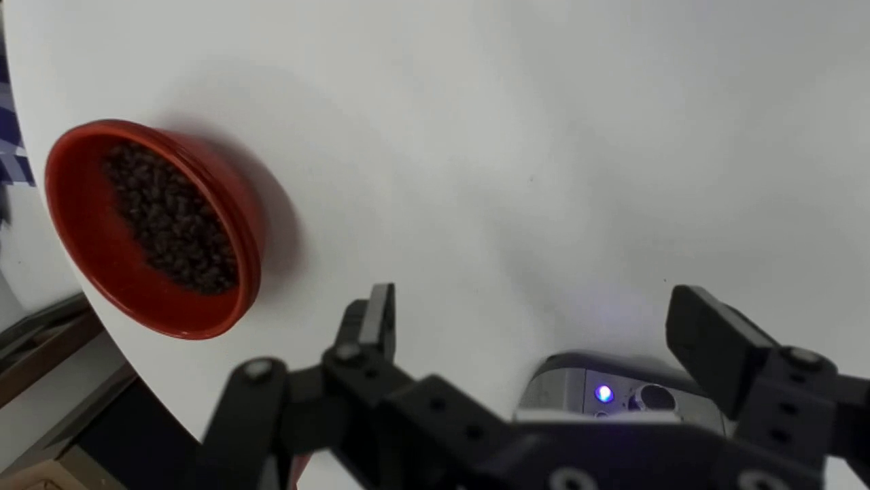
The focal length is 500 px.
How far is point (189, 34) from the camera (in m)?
0.323
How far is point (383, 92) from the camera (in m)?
0.302
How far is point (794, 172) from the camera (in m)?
0.256
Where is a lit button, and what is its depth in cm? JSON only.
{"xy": [605, 394], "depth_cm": 32.0}
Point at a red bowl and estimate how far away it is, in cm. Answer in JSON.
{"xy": [245, 224], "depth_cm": 33.8}
